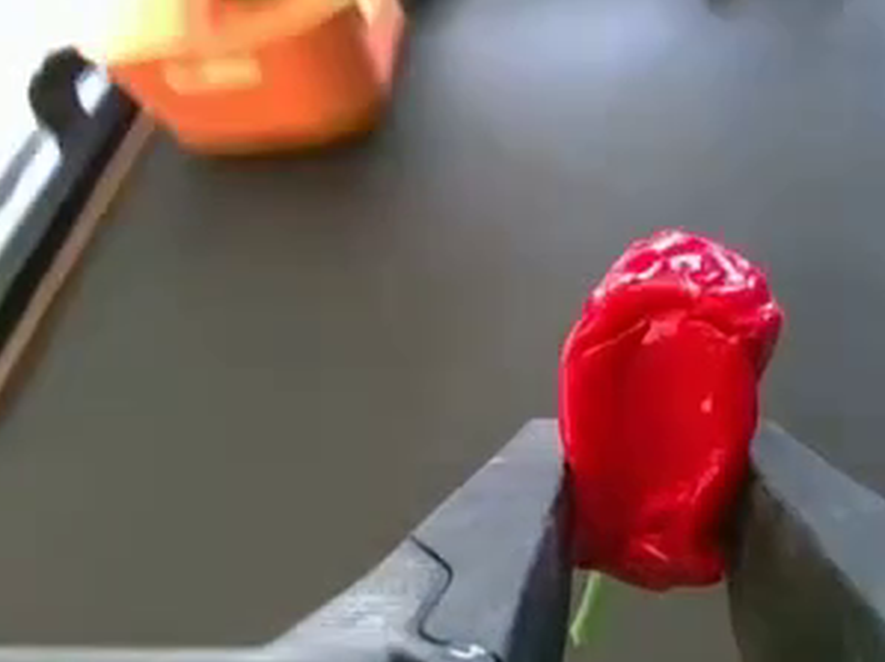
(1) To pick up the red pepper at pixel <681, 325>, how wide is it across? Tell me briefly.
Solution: 1.8 centimeters
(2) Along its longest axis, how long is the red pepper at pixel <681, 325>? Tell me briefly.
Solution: Around 3.3 centimeters, longest side.
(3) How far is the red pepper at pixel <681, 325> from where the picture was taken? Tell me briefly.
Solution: Its depth is about 8.6 centimeters.
